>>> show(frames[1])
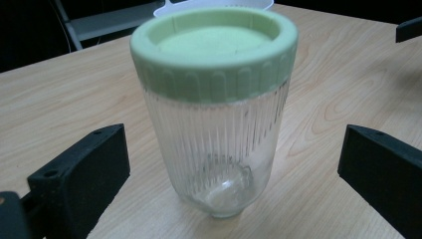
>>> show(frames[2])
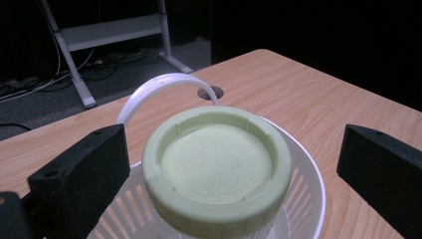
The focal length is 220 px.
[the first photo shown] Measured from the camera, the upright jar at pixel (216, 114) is 88 mm away.
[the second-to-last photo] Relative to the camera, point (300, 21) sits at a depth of 521 mm.
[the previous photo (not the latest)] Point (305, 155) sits 215 mm from the camera.
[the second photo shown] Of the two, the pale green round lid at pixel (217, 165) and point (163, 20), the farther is point (163, 20).
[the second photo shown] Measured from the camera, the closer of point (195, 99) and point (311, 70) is point (195, 99).
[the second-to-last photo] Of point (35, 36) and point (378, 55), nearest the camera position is point (378, 55).
